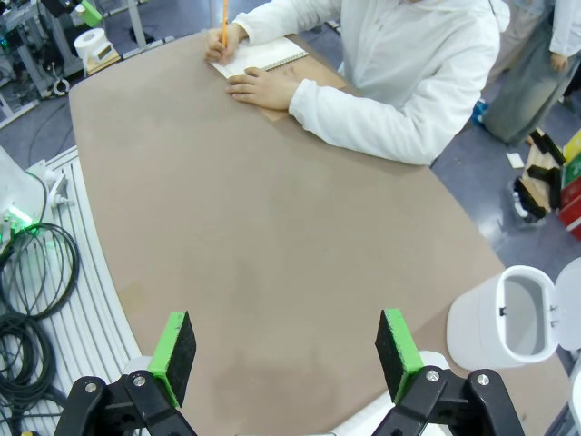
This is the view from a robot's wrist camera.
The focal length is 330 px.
Report the depth value at pixel 77,324. (Unit: centimetres) Roughly is fine. Leave out the unit.
=> 55
Report the depth value at pixel 306,194. (Unit: centimetres) Roughly is fine. Leave out the unit.
=> 55
Report the depth value at pixel 553,349. (Unit: centimetres) Roughly is fine. Leave out the unit.
=> 32
